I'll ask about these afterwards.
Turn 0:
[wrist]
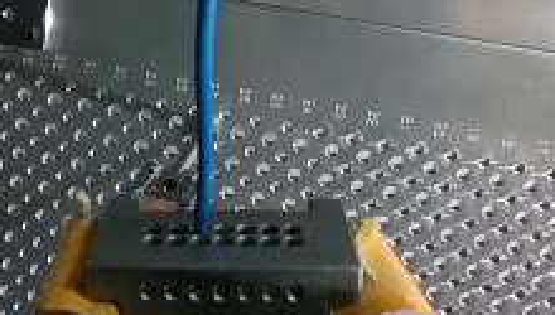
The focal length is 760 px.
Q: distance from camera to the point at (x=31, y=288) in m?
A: about 0.512 meters
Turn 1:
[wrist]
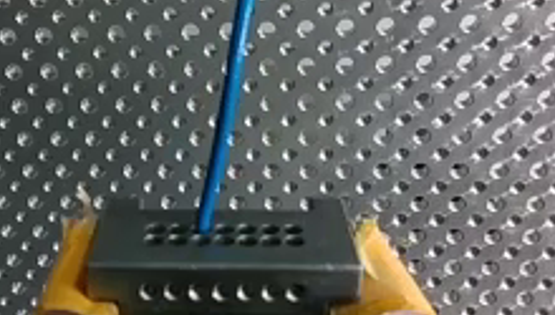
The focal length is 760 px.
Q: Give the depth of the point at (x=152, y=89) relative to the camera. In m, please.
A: about 0.406 meters
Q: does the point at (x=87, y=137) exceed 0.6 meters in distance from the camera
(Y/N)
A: N
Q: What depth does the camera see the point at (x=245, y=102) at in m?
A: about 0.407 meters
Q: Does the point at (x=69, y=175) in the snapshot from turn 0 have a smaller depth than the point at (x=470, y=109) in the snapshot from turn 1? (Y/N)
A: N
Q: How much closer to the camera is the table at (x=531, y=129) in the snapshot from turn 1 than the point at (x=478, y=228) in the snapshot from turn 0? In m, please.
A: 0.078 meters
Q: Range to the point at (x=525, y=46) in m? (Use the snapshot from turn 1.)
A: about 0.389 meters
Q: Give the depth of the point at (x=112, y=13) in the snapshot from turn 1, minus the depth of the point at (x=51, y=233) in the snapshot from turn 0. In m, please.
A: -0.111 meters
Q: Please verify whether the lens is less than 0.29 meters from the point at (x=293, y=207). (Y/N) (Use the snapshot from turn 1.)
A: N
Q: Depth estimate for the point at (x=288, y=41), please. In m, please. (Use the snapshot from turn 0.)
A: about 0.459 meters
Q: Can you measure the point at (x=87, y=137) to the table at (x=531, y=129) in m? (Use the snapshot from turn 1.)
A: about 0.238 meters
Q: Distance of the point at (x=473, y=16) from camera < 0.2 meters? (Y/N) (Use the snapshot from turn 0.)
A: N
